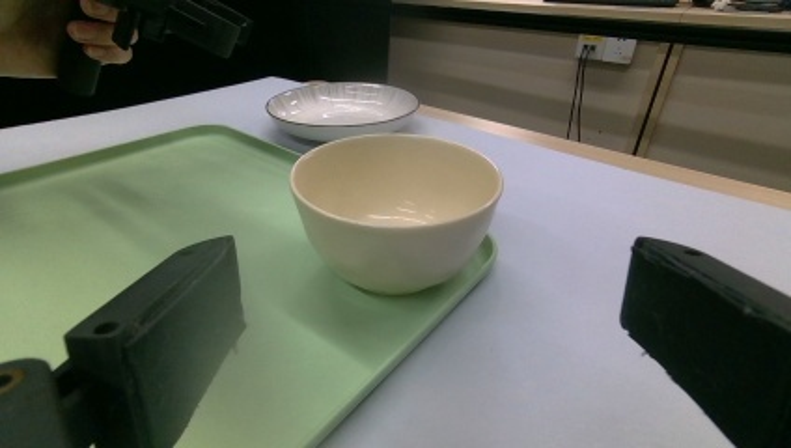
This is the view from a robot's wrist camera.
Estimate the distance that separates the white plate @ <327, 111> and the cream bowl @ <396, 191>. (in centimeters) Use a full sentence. The distance of the white plate @ <327, 111> from the cream bowl @ <396, 191> is about 28.3 centimeters.
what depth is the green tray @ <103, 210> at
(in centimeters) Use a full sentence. The z-distance from the camera to the green tray @ <103, 210> is 31.6 centimeters.
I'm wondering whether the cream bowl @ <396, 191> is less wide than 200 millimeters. Yep
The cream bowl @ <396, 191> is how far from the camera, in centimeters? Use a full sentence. Measured from the camera, the cream bowl @ <396, 191> is 29.3 centimeters away.
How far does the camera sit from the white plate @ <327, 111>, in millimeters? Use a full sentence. Along the camera's viewing axis, the white plate @ <327, 111> is 531 millimeters out.
